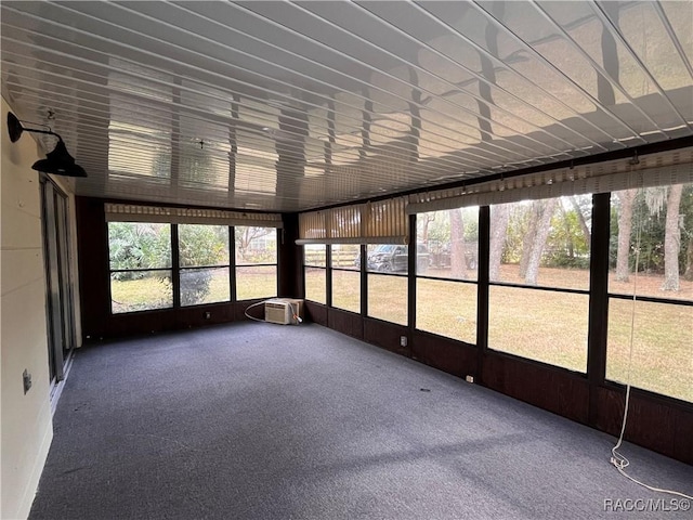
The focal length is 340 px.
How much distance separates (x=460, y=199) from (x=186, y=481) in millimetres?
3742

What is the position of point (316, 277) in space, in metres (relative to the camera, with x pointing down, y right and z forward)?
(0.38, -0.63, 7.12)

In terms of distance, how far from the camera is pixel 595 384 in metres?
3.04

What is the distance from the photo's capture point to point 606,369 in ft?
9.84

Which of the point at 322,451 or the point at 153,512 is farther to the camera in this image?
the point at 322,451

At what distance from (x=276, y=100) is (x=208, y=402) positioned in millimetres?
3050

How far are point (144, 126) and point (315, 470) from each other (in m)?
2.68

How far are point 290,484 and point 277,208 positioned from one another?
5.40m

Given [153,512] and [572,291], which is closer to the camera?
[153,512]

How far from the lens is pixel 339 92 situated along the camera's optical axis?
1.80 metres

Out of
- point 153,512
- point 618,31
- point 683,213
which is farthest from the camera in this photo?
point 683,213

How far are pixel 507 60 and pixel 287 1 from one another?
3.13 feet

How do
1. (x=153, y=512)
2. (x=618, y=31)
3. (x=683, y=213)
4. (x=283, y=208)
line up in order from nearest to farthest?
1. (x=618, y=31)
2. (x=153, y=512)
3. (x=683, y=213)
4. (x=283, y=208)

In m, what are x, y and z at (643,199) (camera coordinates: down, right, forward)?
(-0.50, 2.48, 2.80)

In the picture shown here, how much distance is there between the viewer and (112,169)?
140 inches

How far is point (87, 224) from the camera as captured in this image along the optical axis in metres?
5.52

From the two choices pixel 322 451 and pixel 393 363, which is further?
pixel 393 363

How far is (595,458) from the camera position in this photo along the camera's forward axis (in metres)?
2.60

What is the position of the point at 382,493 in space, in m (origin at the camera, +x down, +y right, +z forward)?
(1.53, 0.24, 2.21)

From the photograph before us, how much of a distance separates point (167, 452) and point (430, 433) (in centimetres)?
216

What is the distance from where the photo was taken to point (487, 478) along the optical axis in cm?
237

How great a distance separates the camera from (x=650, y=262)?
9.09ft

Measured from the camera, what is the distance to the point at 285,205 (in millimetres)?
6438
